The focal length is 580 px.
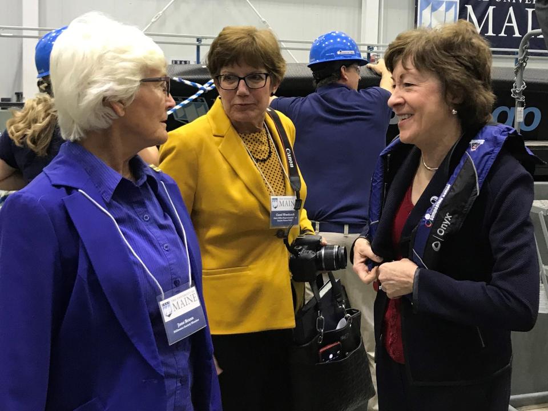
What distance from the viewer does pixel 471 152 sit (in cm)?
135

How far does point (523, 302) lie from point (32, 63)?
25.1 feet

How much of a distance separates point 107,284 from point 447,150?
900 mm

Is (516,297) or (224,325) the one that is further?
(224,325)

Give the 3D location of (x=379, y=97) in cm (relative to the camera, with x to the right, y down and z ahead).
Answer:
(50, -51, 273)

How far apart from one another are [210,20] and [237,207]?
697 centimetres

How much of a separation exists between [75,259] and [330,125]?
5.94 ft

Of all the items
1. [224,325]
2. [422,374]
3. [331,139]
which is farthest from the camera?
[331,139]

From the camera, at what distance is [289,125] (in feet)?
6.91

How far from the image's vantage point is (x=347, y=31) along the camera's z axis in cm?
855

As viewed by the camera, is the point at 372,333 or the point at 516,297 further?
the point at 372,333

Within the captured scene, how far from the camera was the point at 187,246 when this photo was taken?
1.27 m

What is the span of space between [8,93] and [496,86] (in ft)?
21.6

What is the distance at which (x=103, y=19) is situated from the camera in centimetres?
117

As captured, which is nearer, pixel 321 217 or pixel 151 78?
pixel 151 78

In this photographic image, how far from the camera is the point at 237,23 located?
26.7 feet

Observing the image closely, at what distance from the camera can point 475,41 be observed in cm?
138

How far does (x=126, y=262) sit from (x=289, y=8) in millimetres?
7916

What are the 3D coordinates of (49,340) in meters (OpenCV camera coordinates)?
(-0.39, 0.24, 1.01)

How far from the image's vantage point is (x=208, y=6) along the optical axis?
319 inches

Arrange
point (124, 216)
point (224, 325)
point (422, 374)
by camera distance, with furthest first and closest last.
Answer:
point (224, 325), point (422, 374), point (124, 216)

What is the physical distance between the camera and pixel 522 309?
126cm

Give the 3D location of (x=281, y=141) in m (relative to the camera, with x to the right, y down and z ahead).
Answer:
(0.02, -0.22, 1.98)
